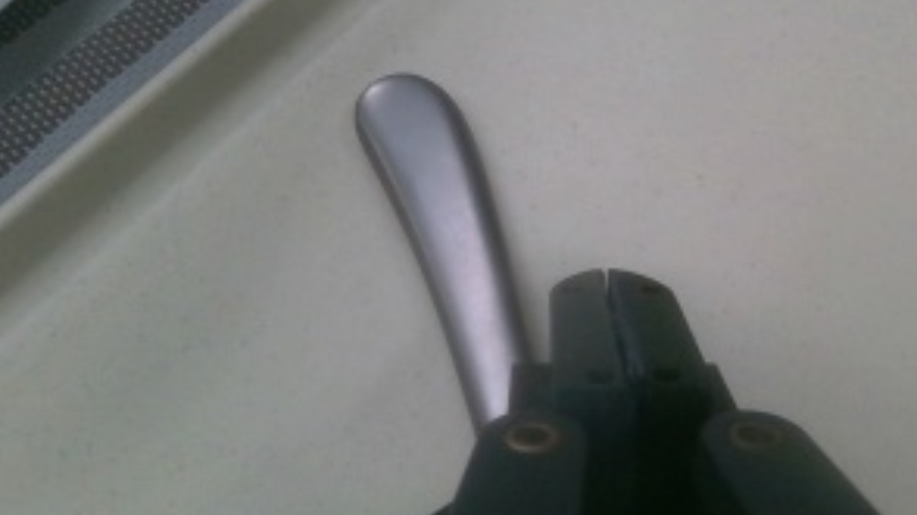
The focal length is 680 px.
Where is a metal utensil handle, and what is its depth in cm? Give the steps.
Location: (444, 220)
Endpoints: (417, 258), (498, 225)
Size in pixels = √((498 − 417)² + (258 − 225)²) = 87 px
Physical size ≈ 1.5 cm
Distance from the camera = focal length × physical size ÷ size in pixels = 680 × 1.5 ÷ 87 = 11.7 cm
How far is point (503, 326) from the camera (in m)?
0.098
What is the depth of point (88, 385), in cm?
11.1
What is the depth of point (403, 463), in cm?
10.9
